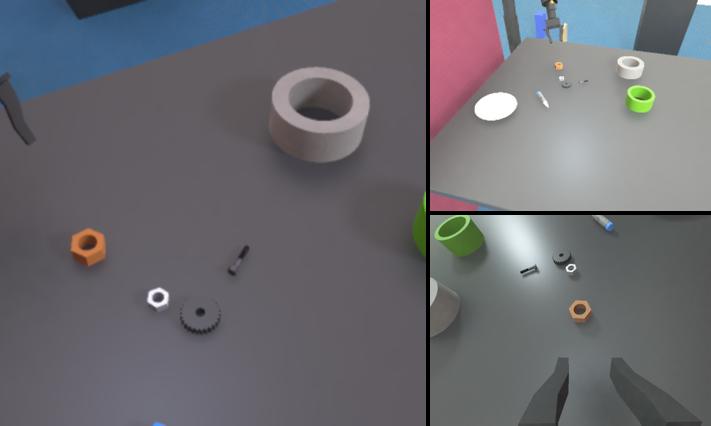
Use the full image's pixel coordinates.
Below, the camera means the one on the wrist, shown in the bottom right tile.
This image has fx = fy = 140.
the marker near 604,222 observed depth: 30.7 cm
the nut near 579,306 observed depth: 24.1 cm
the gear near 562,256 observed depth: 29.4 cm
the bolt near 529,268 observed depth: 30.1 cm
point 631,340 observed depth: 21.1 cm
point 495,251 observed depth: 35.8 cm
